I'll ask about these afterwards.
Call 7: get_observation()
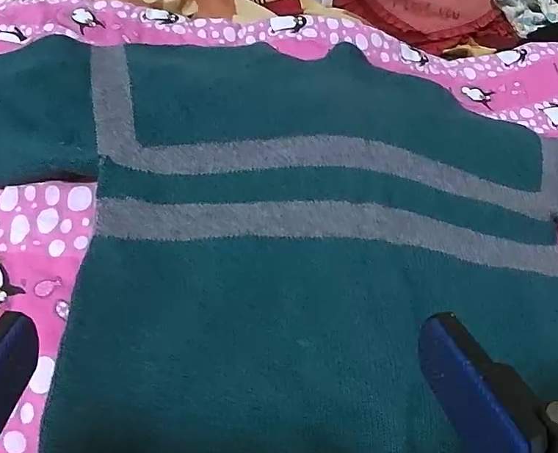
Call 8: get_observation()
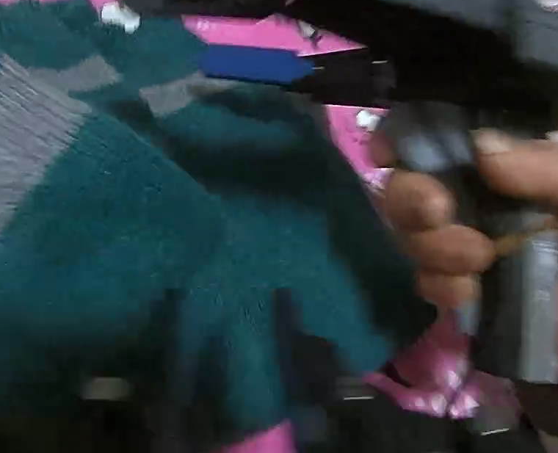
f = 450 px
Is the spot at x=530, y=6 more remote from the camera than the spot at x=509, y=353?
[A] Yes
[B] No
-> [B]
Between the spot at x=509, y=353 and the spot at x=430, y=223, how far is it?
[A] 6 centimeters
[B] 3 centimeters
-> [A]
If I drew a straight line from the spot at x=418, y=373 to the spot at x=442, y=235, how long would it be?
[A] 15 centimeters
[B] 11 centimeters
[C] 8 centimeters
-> [B]
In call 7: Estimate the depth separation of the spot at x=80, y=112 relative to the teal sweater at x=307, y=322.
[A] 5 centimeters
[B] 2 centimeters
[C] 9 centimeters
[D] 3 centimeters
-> [A]
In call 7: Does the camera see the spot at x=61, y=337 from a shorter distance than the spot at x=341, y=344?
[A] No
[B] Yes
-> [B]
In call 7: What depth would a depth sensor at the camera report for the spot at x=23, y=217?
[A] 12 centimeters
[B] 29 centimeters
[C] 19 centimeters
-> [B]
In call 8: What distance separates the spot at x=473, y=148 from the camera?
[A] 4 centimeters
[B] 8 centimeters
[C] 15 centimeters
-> [C]
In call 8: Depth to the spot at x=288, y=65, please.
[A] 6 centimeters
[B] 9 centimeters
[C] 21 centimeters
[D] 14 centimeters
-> [C]
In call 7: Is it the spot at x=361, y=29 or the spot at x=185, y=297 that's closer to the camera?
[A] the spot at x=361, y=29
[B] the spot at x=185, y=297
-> [B]
